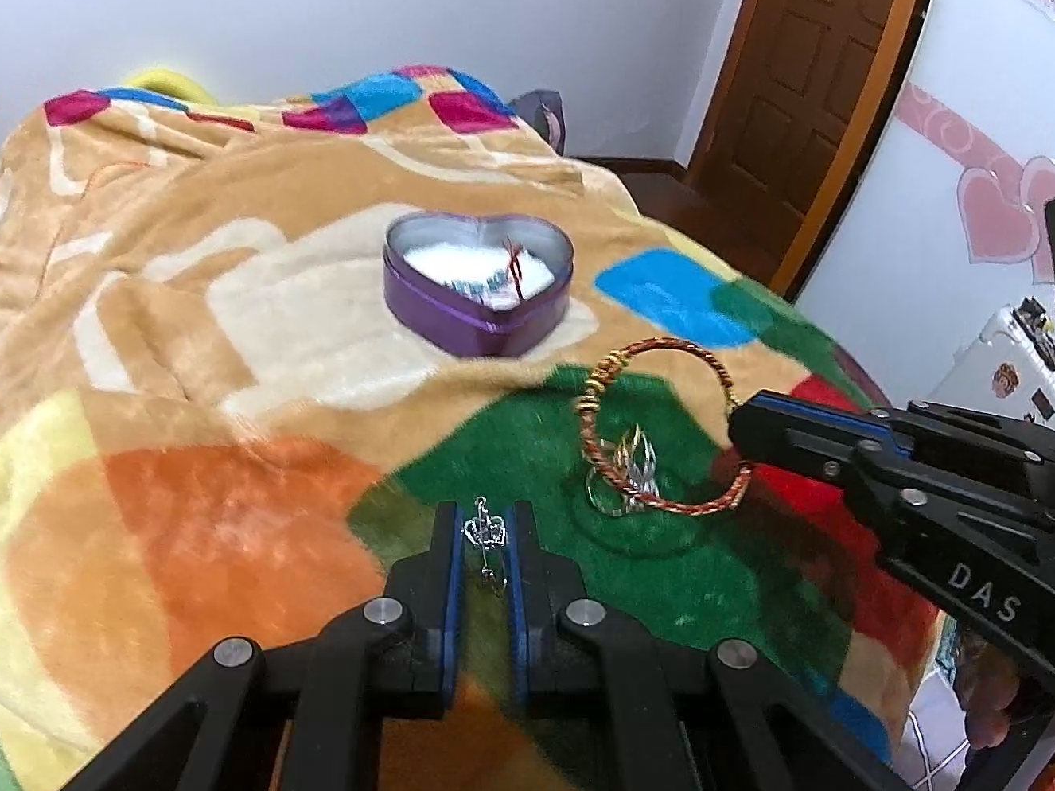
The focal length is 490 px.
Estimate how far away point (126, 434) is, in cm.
13.6
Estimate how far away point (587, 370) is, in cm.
21.0
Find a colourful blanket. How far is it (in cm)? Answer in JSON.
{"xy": [200, 436], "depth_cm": 15.5}
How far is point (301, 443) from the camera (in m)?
0.173
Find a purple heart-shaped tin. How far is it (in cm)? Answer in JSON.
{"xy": [439, 313], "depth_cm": 22.1}
